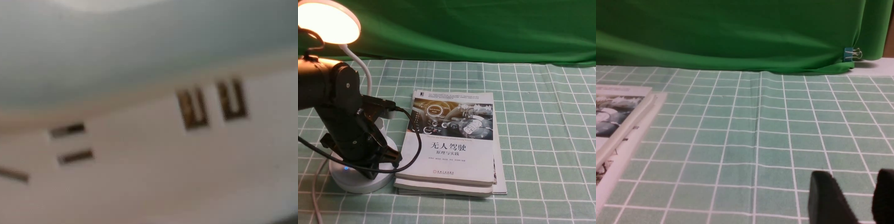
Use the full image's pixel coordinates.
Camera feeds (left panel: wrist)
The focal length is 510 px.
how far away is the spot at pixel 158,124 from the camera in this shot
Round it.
Roughly 11 centimeters.

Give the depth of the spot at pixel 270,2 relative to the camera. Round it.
Estimated at 10 centimeters.

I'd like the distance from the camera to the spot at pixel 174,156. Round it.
Roughly 11 centimeters.

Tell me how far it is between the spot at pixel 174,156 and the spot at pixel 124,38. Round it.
My estimate is 3 centimeters.

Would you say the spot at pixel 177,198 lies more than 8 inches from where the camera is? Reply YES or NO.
NO

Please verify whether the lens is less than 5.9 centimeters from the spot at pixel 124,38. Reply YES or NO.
NO

